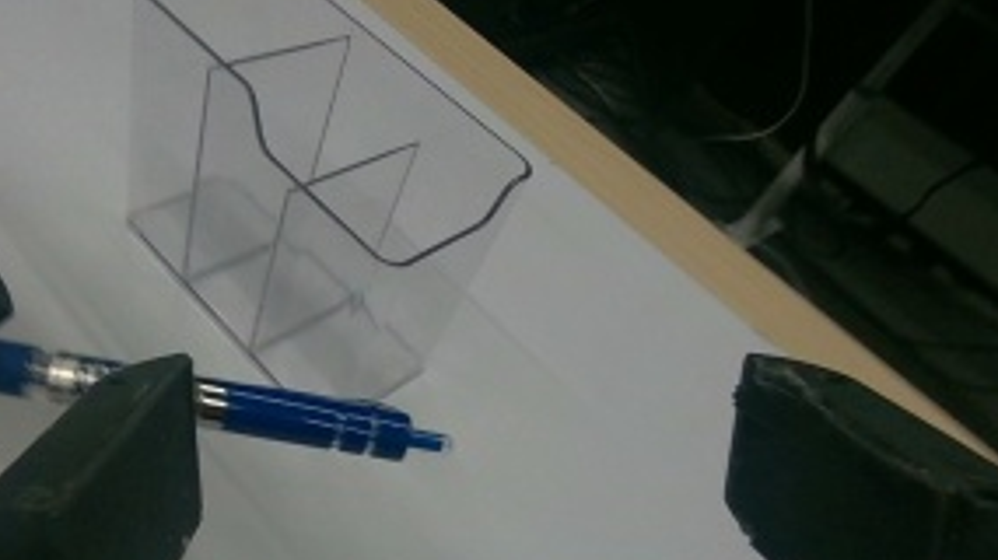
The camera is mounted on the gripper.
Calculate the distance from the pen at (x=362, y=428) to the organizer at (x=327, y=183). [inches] ~3.8 in
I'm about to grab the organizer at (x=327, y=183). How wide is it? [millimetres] ~137 mm
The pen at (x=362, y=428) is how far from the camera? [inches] ~6.8 in
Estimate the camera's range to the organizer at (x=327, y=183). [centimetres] ~23.7 cm
